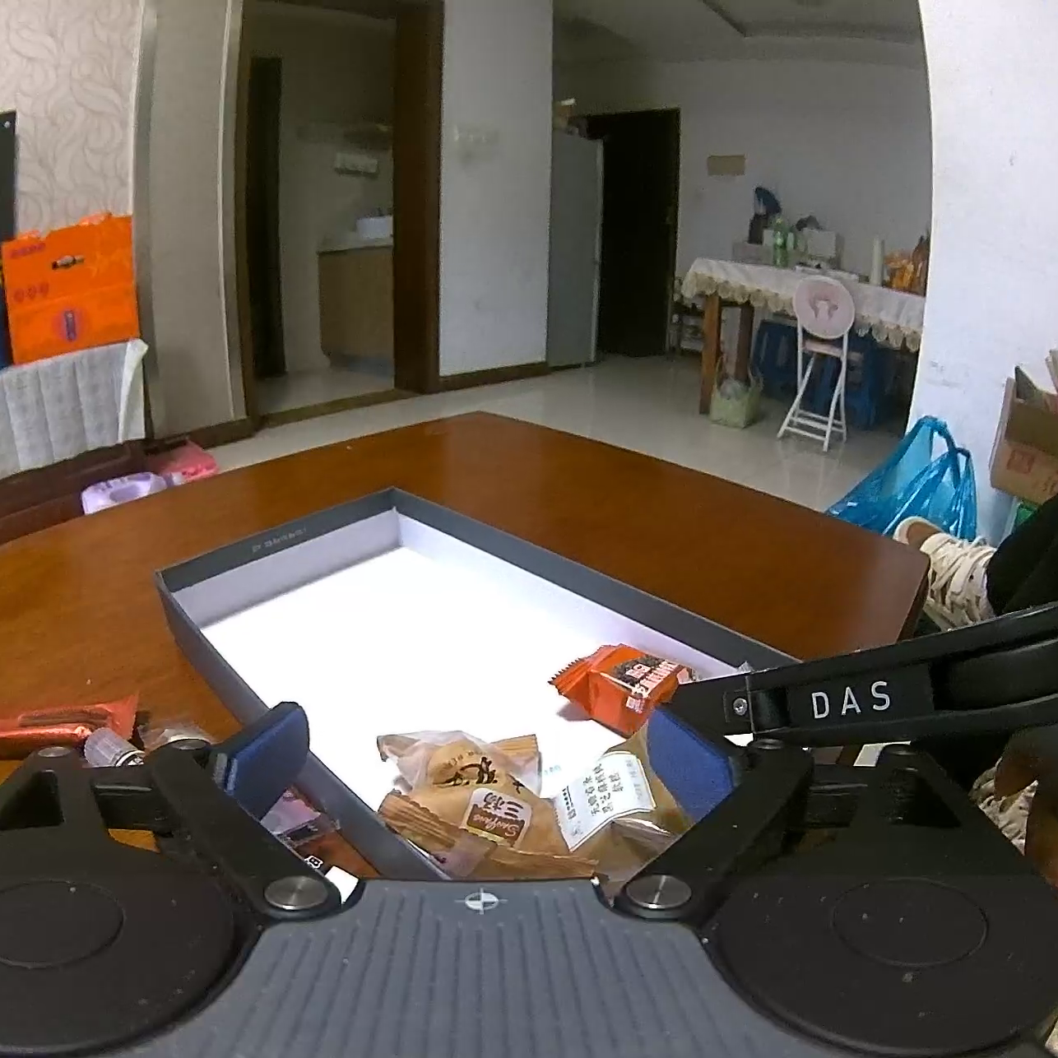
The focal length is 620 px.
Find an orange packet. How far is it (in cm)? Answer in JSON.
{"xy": [624, 675], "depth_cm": 25.2}
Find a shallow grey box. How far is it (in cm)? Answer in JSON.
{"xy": [295, 531], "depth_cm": 36.2}
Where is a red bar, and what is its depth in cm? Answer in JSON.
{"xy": [36, 729], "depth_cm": 22.7}
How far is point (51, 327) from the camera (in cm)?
134.4
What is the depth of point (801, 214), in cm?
323.9
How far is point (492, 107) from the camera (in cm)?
246.0
